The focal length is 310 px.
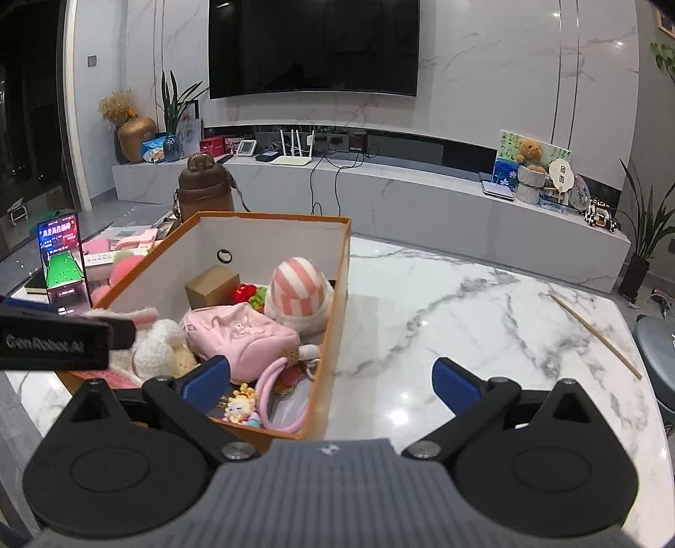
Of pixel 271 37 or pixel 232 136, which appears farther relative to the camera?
pixel 232 136

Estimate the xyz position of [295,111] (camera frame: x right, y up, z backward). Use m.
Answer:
(-0.208, 0.961, -1.560)

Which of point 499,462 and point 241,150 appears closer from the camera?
point 499,462

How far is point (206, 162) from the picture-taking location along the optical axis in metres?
0.513

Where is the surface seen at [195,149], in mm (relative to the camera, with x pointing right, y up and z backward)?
(-906, 890, -1818)

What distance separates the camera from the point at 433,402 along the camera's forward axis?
0.297m

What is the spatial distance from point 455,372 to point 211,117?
2146mm

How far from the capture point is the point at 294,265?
30.0cm

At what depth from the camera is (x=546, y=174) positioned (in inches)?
45.15

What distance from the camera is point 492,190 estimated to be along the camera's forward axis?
1.282 m

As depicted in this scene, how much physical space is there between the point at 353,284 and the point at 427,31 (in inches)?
55.78

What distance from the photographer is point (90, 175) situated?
6.321 ft

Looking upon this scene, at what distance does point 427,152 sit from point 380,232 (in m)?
0.496

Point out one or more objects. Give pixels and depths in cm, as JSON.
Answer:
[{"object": "small doll charm", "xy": [241, 407], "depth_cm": 22.6}, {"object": "thin wooden stick", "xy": [596, 334], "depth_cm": 36.4}]

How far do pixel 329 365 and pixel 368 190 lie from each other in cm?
127.4

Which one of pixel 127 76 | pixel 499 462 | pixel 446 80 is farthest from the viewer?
pixel 127 76

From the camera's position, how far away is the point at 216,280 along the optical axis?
14.27 inches

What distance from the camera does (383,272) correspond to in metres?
0.500
